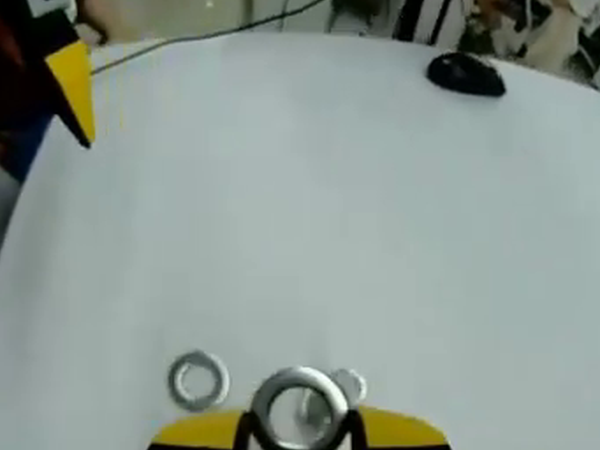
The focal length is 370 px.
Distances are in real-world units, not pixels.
- range point 136,331 to point 41,148: 0.226m
- estimated depth of point 491,442: 0.189m
- range to point 136,331: 0.213m
- point 41,148 camera depth: 0.299m
- depth to point 124,294: 0.226m
- depth reading for point 342,4: 1.962m
- point 36,389 camera distance: 0.179m
- point 125,385 z-depth: 0.192m
